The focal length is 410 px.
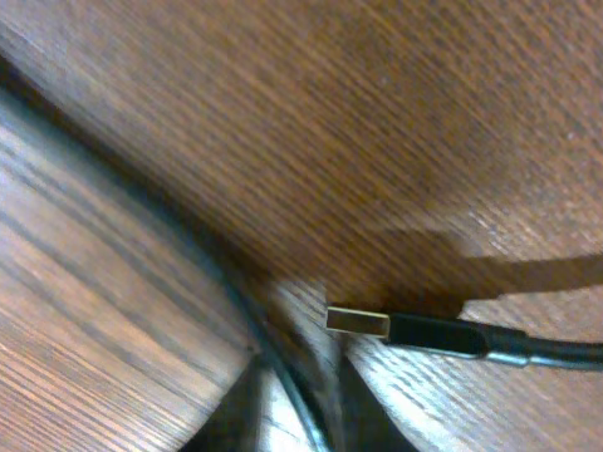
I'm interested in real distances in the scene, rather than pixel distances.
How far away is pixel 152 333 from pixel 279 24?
0.07m

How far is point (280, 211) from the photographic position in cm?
8.4

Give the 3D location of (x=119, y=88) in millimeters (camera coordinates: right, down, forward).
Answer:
(-35, -26, 78)

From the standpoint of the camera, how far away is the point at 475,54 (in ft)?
0.24

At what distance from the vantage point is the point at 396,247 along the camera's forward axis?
0.09 meters

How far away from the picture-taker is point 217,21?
0.07m

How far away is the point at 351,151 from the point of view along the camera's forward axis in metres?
0.08

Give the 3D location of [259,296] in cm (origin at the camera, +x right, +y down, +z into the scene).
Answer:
(-0.9, 1.6, 9.0)

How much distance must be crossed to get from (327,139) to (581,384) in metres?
0.08

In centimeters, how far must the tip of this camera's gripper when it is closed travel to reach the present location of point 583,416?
6.9

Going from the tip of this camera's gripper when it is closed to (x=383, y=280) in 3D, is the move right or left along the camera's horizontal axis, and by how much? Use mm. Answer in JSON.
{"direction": "right", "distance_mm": 17}

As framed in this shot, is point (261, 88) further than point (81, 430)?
No

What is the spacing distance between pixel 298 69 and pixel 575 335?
0.08 metres

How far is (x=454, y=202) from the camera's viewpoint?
0.272ft

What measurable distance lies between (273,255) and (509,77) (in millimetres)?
58

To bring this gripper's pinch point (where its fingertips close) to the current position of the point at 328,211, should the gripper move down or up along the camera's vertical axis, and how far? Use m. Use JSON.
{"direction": "up", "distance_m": 0.038}

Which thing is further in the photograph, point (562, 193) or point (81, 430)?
point (81, 430)

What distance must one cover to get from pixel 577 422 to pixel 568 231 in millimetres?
50

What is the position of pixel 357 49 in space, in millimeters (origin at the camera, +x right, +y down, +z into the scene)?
(10, -33, 75)

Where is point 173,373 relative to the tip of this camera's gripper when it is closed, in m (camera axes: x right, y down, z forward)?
(-0.031, 0.000, 0.002)

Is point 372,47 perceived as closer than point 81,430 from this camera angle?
Yes

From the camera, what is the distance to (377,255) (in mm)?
87

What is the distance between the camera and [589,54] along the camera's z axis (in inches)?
2.92

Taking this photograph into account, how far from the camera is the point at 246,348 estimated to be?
94 millimetres

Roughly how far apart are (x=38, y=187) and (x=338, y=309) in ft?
0.22
